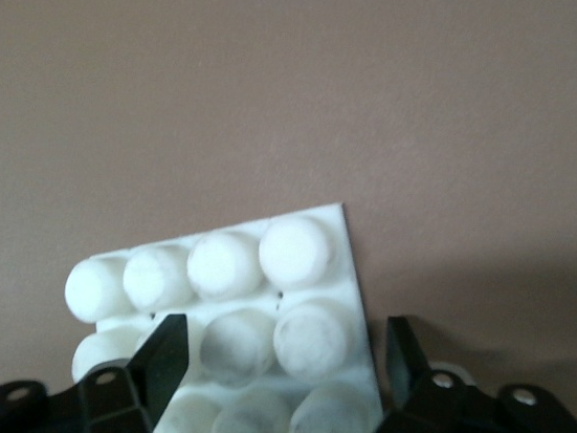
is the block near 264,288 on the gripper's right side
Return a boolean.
false
